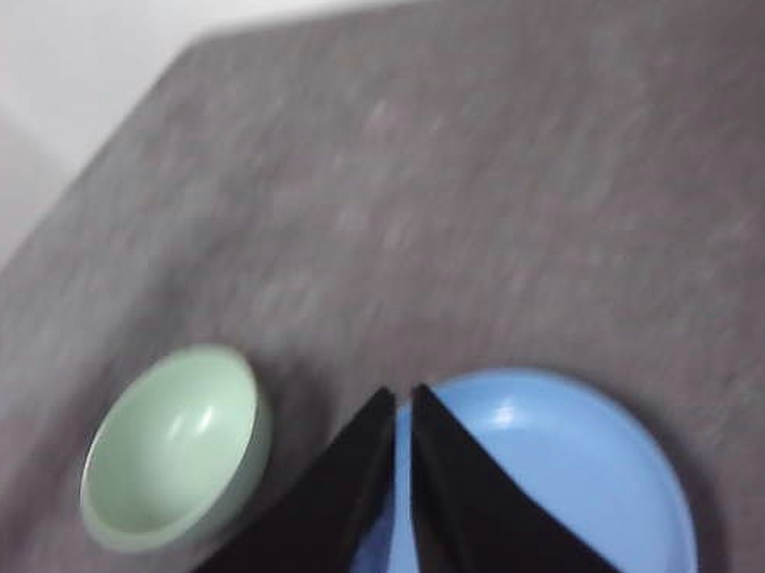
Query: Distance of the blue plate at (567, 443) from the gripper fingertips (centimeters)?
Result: About 30.1 centimeters from the blue plate at (567, 443).
